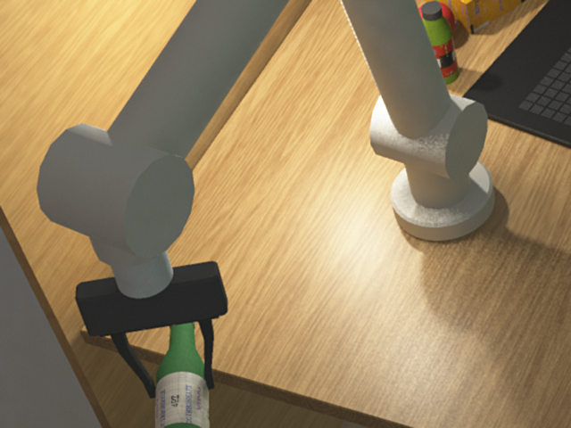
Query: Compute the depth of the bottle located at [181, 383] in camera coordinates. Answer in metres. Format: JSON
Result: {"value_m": 1.77}
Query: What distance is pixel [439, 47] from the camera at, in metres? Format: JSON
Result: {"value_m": 2.33}
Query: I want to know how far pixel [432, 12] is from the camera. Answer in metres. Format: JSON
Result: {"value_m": 2.29}
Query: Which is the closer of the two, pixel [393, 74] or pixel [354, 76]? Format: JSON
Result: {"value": "pixel [393, 74]"}
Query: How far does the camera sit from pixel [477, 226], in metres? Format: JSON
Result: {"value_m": 2.16}
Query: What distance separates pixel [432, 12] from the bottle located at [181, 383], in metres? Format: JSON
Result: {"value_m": 0.78}
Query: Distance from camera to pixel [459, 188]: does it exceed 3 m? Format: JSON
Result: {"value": false}
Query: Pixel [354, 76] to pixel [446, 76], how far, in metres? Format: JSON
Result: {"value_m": 0.15}
